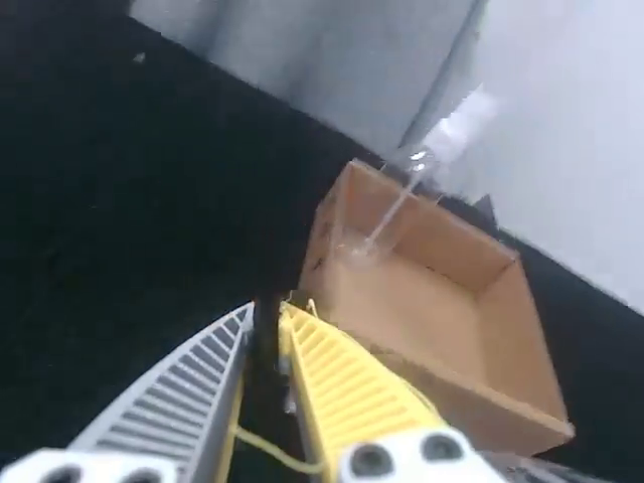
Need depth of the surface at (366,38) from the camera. 53.3 cm.
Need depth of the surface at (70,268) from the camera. 23.2 cm.
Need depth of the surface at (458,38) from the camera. 55.9 cm.
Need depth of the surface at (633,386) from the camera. 41.6 cm.
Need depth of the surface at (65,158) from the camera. 27.7 cm.
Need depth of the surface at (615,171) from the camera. 67.1 cm.
